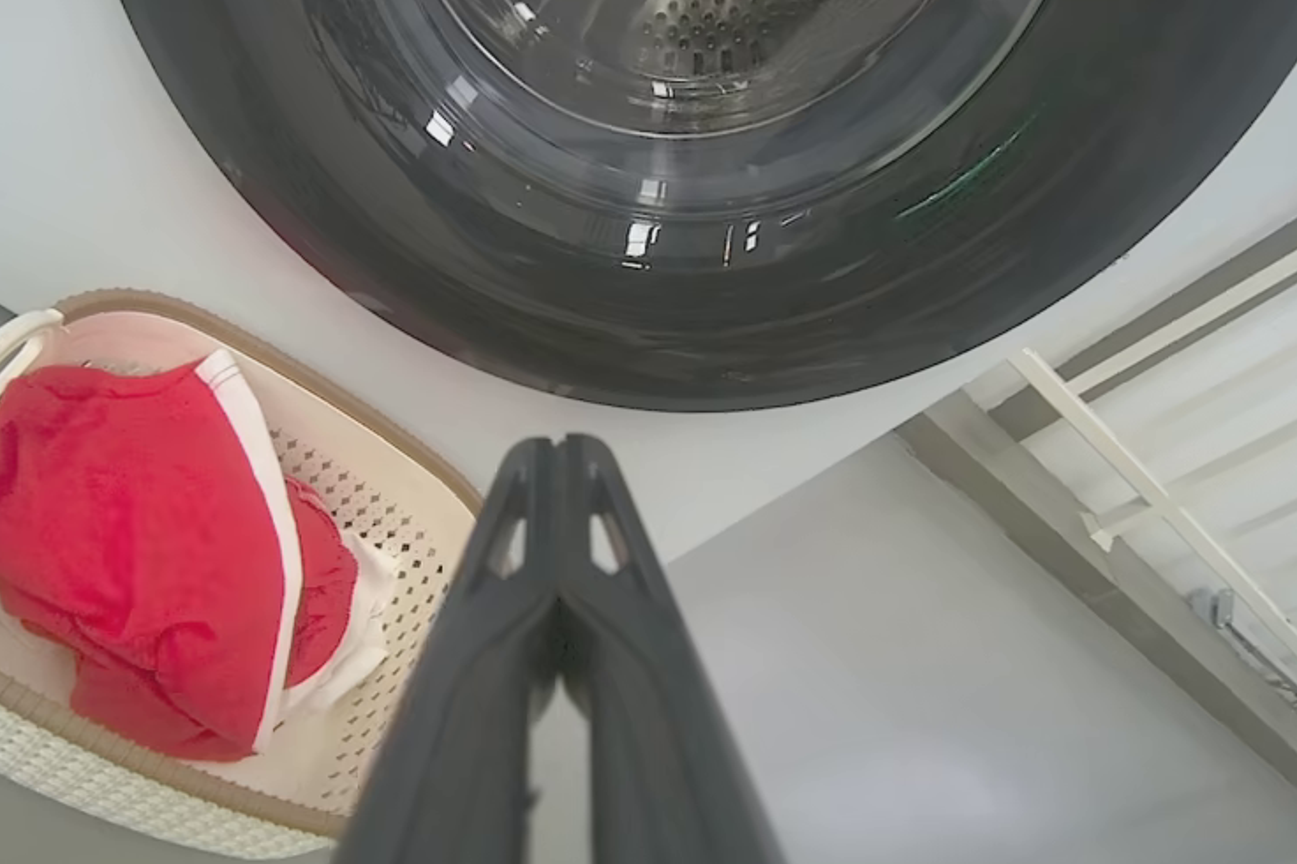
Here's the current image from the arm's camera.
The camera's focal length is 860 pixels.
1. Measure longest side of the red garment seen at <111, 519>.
19.5 centimetres
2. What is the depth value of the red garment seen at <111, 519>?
39.6 centimetres
